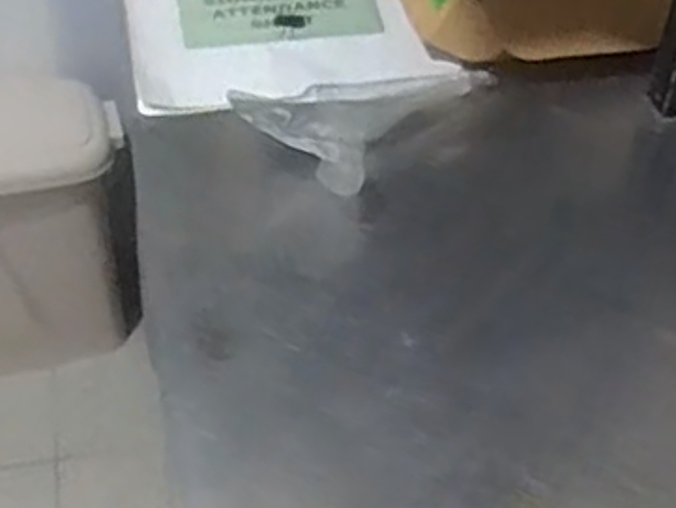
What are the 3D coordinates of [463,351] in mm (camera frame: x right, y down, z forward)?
(88, 69, 749)

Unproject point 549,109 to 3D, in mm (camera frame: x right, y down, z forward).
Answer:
(190, -129, 956)

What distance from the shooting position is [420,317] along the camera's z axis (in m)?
0.773

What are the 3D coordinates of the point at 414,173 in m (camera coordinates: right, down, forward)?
(0.064, -0.066, 0.883)

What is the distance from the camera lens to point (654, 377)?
28.95 inches

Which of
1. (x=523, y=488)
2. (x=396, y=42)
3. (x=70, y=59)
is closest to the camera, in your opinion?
(x=523, y=488)

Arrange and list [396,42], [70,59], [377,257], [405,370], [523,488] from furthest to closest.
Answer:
1. [70,59]
2. [396,42]
3. [377,257]
4. [405,370]
5. [523,488]

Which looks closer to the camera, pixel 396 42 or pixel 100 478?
pixel 396 42

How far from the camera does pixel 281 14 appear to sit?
103.0cm

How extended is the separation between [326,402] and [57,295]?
3.490 ft

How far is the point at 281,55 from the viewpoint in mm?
989

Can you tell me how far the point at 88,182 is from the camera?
1.558 m

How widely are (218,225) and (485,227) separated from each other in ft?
0.689

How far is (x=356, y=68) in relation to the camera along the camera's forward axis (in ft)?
3.190

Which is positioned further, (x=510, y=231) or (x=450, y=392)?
(x=510, y=231)

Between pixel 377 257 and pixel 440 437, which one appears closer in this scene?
pixel 440 437

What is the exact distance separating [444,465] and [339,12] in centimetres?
51.4

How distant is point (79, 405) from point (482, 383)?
111.2 cm

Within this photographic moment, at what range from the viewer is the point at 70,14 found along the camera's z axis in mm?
1521

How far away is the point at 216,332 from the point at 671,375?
1.043ft

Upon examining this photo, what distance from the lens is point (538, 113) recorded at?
3.124ft

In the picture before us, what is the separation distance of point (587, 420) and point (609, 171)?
27.0 cm

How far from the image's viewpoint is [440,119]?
92.0 centimetres
